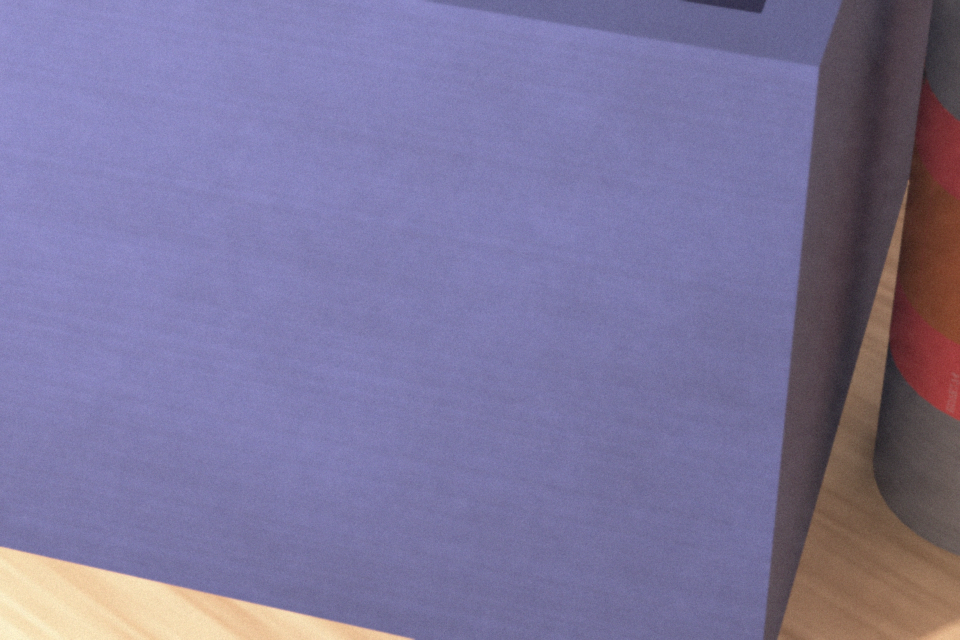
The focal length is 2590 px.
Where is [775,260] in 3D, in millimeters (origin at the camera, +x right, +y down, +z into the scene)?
(54, -11, 470)

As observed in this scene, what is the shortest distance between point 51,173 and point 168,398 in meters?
0.059

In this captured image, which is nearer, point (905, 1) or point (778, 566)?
point (778, 566)

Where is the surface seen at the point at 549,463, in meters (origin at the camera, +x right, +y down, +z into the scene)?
(0.014, 0.029, 0.521)

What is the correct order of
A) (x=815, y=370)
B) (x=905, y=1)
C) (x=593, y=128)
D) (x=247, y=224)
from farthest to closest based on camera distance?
(x=905, y=1), (x=815, y=370), (x=247, y=224), (x=593, y=128)

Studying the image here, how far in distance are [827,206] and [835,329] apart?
0.233ft

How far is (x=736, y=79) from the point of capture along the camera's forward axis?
1.466ft

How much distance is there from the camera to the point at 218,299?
51.9 cm

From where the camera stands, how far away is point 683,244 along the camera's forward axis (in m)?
0.474

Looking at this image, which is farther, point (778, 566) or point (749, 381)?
point (778, 566)

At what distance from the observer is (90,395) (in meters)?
0.549

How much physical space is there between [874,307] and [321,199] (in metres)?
0.206

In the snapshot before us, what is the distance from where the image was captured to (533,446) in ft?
1.705

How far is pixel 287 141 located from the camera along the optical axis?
0.486 m

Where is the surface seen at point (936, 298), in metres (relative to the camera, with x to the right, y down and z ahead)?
(0.097, -0.005, 0.549)

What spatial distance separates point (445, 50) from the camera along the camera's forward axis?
18.17 inches

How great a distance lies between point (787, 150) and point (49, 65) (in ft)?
0.466

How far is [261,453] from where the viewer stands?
545 mm

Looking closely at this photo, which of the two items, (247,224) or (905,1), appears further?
(905,1)

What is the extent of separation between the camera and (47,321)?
1.765ft

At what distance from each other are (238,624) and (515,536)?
2.90 inches

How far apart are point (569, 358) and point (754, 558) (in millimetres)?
59

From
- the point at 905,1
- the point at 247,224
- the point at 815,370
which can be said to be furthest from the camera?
the point at 905,1
